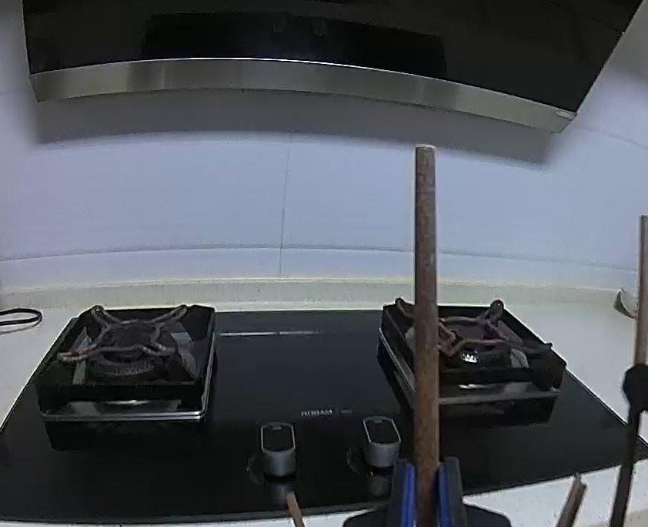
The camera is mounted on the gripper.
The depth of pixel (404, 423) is 514 millimeters.
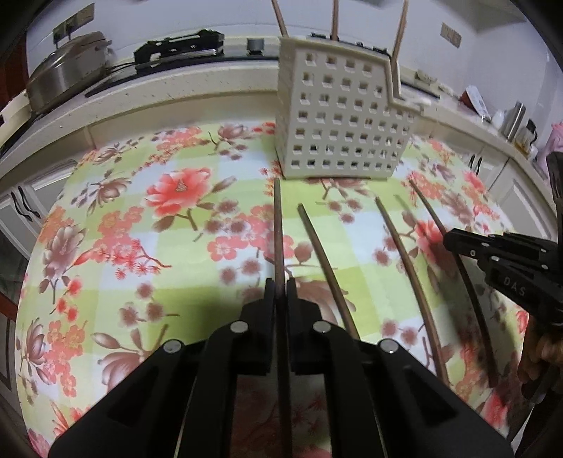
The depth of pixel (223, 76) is 240 millimeters.
